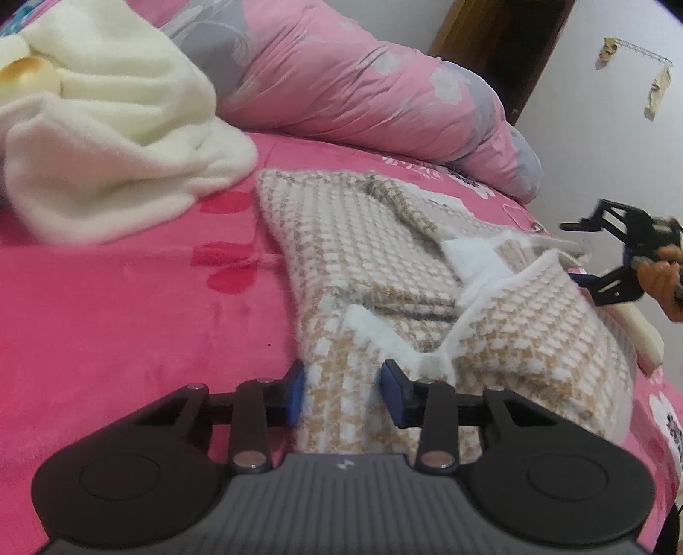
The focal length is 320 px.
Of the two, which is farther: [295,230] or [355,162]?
[355,162]

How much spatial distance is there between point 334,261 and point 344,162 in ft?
1.048

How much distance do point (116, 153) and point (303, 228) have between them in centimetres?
15.1

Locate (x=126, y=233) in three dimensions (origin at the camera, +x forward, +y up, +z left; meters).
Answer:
(0.192, 0.043, 0.159)

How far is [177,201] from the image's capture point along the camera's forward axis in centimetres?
23.5

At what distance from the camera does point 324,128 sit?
0.483 metres

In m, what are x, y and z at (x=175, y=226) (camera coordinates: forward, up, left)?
(0.224, 0.052, 0.133)

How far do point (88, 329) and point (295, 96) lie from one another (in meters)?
0.432

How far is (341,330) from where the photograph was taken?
0.526ft

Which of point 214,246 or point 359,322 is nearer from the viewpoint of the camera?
point 359,322

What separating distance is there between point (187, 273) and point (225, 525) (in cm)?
18.0

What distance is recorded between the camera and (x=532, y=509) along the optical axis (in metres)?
0.041

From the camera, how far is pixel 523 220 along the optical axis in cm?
73.0

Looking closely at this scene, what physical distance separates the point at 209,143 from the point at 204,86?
0.219 ft

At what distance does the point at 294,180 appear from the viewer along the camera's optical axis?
0.987ft

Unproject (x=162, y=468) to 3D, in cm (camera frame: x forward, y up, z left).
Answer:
(5.2, -3.7, 3.8)

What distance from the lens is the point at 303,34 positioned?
0.367 m

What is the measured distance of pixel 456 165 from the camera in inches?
29.73

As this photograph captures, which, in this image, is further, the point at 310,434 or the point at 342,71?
the point at 342,71

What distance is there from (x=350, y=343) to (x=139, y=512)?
0.408 feet

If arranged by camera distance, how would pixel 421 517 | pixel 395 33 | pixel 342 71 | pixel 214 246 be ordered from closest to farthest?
pixel 421 517
pixel 214 246
pixel 342 71
pixel 395 33

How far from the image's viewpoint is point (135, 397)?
11.9 centimetres

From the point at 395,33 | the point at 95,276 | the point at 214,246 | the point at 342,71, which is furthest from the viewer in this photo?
the point at 395,33
